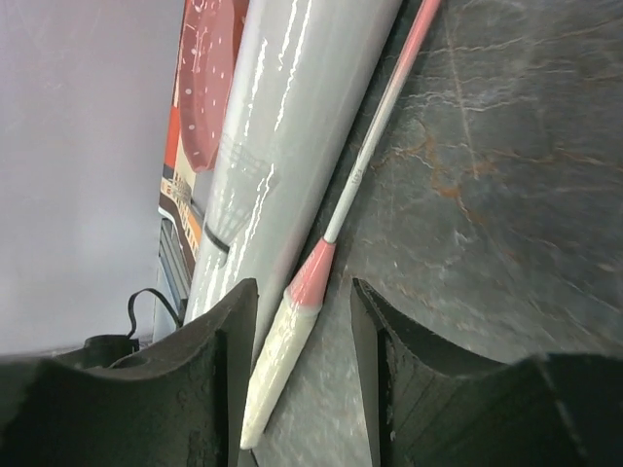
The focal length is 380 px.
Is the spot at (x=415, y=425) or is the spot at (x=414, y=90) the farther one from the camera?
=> the spot at (x=414, y=90)
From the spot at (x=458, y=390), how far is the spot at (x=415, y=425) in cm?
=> approximately 2.1 cm
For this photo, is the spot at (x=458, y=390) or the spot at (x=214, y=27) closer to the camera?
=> the spot at (x=458, y=390)
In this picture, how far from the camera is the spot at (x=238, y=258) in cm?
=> approximately 21.8 cm
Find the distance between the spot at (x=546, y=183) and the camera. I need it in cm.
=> approximately 12.3 cm
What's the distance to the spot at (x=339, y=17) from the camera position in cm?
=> approximately 14.9 cm
